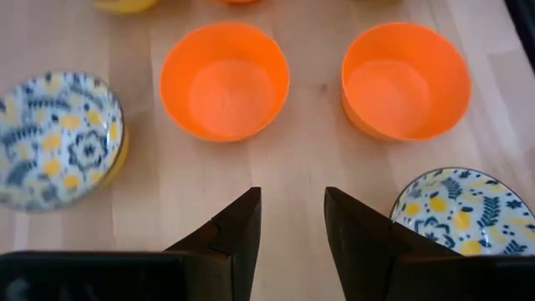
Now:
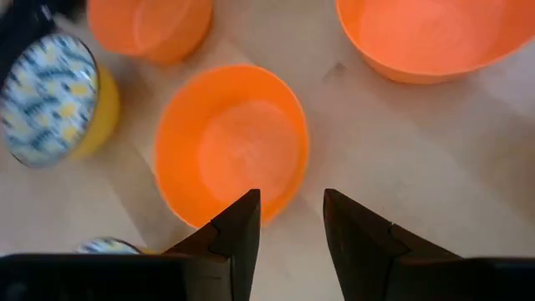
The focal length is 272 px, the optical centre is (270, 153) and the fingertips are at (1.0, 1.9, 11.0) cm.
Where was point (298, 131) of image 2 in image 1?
[273, 106]
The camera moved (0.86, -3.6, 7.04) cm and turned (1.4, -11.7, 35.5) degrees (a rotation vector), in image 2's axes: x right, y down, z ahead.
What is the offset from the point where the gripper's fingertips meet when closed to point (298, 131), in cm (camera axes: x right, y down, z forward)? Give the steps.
Same point in image 1: (273, 106)
Lens distortion: small
Corrected for the turn = (273, 106) rotated by (-1.4, 11.7, -35.5) degrees = (299, 102)
Parallax in y = 102 - 131 = -29 px
Pixels from centre = 102 - 153 = -51 px
Depth = (focal length · move down - pixels from centre · move ahead) / parallax = (272 · (-3.6) - (-51) · 7.04) / (-29) = (-979.2 - (-359.04)) / (-29) = -620.16 / (-29) = 21.4 cm
Right of the camera = (x - centre x) · depth / focal length = (298 - 270) · 21.4 / 272 = 2.2 cm
Down from the camera = (y - centre y) · depth / focal length = (131 - 153) · 21.4 / 272 = -1.7 cm
From the fingertips = (right, down, depth) - fingertips = (2.2, -1.7, 21.4) - (1.0, 1.9, 11.0) = (1.2, -3.6, 10.4) cm
Would closing now pinch that exact spot? no
